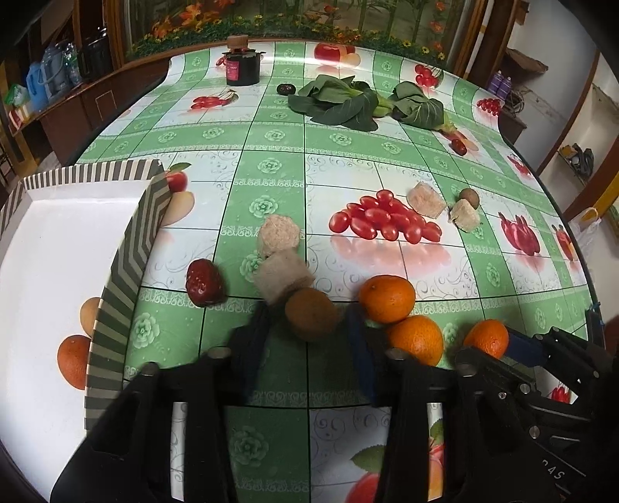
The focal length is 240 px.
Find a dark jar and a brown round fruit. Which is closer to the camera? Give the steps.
Dark jar: pixel (242, 69), depth ≈ 28.4 cm
Brown round fruit: pixel (312, 319), depth ≈ 10.8 cm
Comparison: 10.8 < 28.4
Closer to the camera: brown round fruit
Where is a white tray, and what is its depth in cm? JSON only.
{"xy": [128, 247], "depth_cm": 10.6}
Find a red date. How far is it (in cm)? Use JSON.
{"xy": [203, 282], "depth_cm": 11.8}
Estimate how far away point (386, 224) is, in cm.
17.3
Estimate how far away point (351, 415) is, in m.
0.10
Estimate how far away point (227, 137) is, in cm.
21.5
